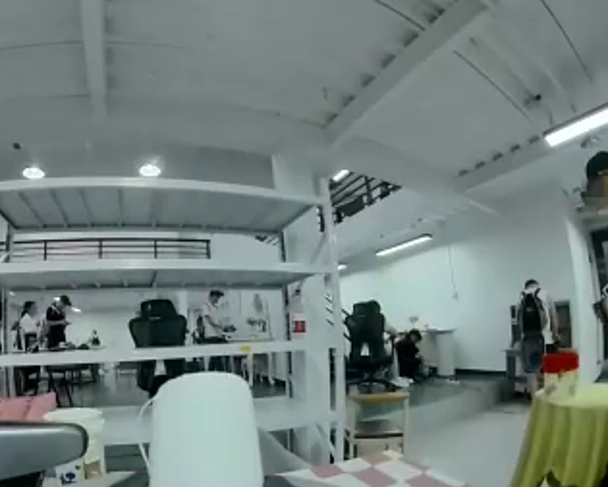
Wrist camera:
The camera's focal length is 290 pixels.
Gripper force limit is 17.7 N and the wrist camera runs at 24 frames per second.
**Question:** From this vantage point, how far off is the point at pixel (201, 470)? Measure in m. Tell me briefly.
**Answer:** 0.06 m, roughly.

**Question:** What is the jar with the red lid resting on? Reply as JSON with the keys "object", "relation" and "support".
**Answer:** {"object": "jar with a red lid", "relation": "on", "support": "surface covered with a yellow-green cloth"}

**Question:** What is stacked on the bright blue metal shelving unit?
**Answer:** The shelving is white or grey, not blue, and looks mostly empty.

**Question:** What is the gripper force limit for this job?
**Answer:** The gripper force limit is 17.7 N.

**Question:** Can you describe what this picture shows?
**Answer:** A wide view of a white-walled indoor workspace with a mostly empty metal shelving unit in front, black office chairs and several people behind it, and a checkered cloth and a yellow-green cloth in the foreground.

**Question:** Which has more distance from the camera: the spot at (425, 437) or the spot at (485, 373)? Answer in a sentence.
**Answer:** That's the spot at (485, 373).

